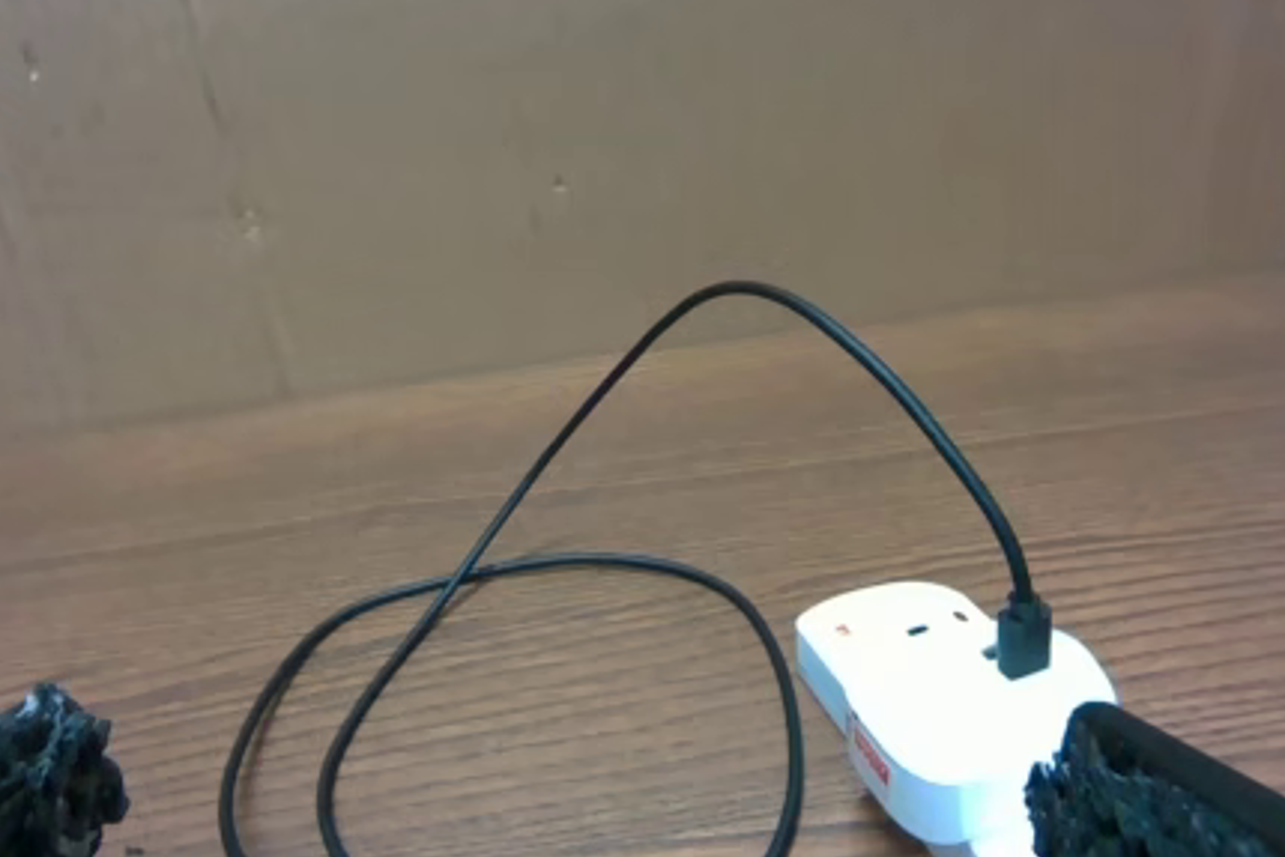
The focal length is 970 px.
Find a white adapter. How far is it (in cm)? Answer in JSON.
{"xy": [951, 727], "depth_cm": 26.0}
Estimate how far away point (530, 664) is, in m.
0.381
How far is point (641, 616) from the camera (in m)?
0.400
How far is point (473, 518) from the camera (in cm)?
48.2
